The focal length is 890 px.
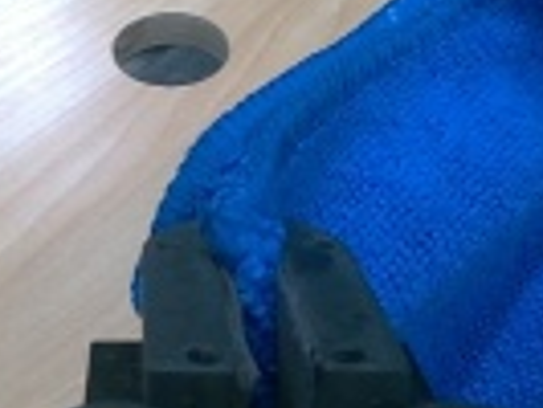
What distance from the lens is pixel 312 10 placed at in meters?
0.402

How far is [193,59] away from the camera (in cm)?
37.8

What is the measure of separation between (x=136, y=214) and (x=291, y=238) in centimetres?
22.1

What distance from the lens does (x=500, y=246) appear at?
5.09 inches

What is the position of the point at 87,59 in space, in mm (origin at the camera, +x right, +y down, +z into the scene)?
(-78, -61, 370)

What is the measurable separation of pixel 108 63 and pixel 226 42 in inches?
2.04

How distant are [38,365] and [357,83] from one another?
0.180m

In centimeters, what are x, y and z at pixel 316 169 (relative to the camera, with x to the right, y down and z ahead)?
(0.5, -0.4, 11.5)

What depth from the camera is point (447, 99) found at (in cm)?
13.3

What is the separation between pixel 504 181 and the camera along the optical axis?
0.131 m

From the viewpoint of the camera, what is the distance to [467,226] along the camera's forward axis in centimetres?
12.4

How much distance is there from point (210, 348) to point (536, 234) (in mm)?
74

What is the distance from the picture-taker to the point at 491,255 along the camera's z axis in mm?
128

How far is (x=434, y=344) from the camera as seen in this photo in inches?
4.88

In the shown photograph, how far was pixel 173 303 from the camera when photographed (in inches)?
3.40

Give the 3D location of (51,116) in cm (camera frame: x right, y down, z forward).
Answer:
(-8.8, -3.5, 34.5)

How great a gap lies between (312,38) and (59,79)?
0.109 metres

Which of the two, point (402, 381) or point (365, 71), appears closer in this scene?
point (402, 381)

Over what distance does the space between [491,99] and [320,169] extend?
3.5 centimetres
